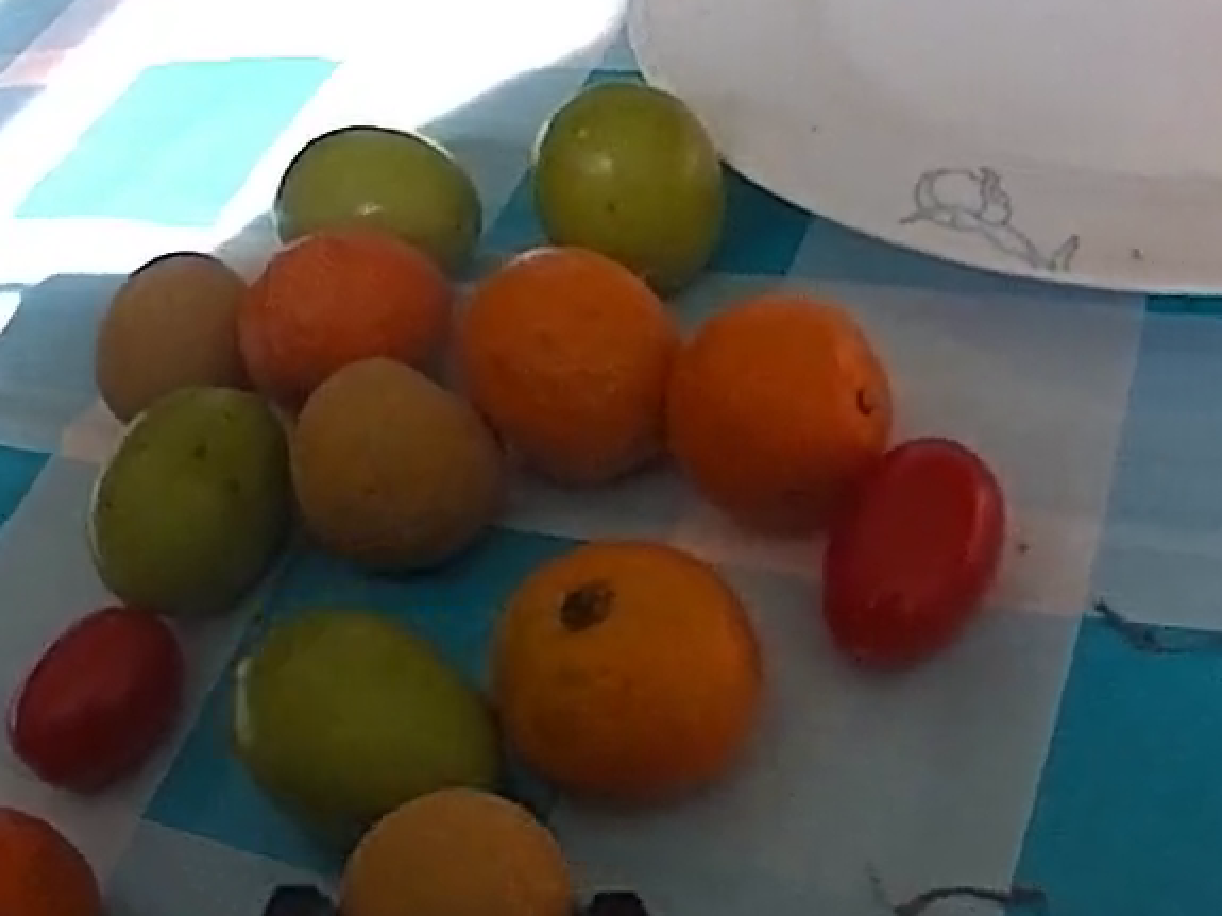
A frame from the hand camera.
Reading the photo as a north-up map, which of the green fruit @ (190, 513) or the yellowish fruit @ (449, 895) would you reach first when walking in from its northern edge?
the green fruit
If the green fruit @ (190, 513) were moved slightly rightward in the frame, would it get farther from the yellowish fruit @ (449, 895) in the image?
no
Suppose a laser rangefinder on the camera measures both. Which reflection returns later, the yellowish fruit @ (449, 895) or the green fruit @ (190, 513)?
the green fruit
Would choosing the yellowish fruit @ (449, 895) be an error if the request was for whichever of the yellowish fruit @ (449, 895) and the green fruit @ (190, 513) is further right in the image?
no
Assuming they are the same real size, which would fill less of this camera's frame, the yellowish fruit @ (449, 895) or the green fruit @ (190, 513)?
the green fruit
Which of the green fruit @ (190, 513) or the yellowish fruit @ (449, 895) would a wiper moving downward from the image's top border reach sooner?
the green fruit
